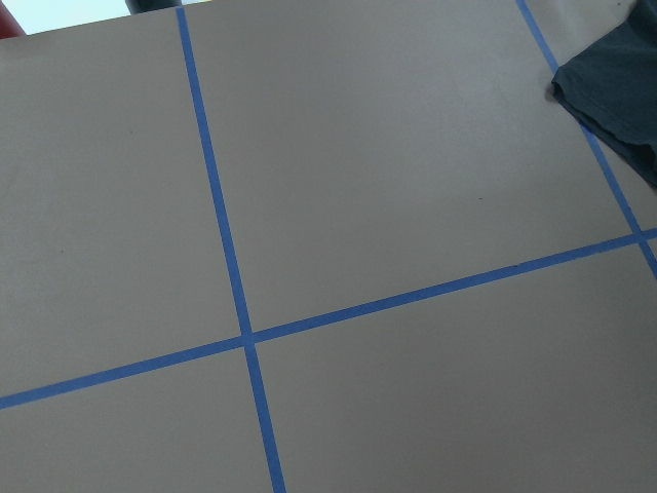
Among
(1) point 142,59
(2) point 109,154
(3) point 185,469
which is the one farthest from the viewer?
(1) point 142,59

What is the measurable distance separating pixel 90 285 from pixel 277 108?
10.28 inches

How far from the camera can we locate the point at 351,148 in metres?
0.51

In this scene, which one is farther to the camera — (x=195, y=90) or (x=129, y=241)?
(x=195, y=90)

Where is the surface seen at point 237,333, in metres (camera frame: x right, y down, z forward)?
(-0.084, 0.077, 0.440)

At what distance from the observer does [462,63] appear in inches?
21.53

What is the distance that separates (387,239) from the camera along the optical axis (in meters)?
0.47

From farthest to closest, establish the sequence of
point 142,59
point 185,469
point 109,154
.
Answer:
point 142,59, point 109,154, point 185,469

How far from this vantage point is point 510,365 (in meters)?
0.44

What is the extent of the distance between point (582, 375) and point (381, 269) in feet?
0.68

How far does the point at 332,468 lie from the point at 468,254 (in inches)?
9.27

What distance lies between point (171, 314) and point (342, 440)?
191mm

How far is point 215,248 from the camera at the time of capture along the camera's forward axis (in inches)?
18.33

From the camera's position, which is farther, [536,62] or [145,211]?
[536,62]

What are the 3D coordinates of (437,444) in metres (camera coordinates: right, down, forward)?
(0.094, 0.169, 0.414)

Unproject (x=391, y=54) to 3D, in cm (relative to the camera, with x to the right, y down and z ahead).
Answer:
(7.2, -22.3, 54.7)

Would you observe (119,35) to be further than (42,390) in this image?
Yes

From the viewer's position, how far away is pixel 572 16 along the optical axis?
575mm

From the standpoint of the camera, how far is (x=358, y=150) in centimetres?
50.5

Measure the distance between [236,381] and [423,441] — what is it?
6.76 inches

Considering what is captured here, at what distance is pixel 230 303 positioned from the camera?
0.45 m

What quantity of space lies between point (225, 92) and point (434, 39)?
0.25 metres

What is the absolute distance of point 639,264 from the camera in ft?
1.55
